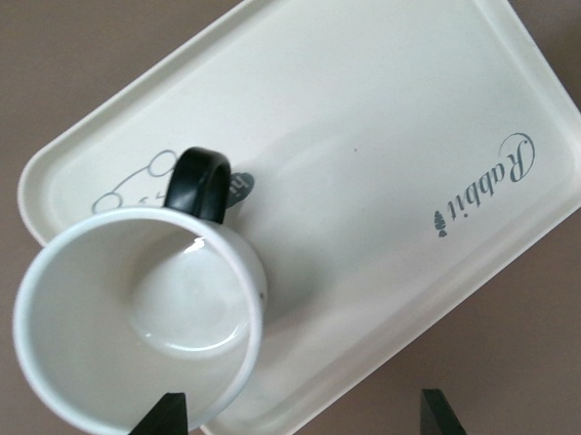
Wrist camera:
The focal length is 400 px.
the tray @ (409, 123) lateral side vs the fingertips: Right.
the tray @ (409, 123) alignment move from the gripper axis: 59 millimeters right, 134 millimeters up.
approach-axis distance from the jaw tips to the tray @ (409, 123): 97 millimeters.
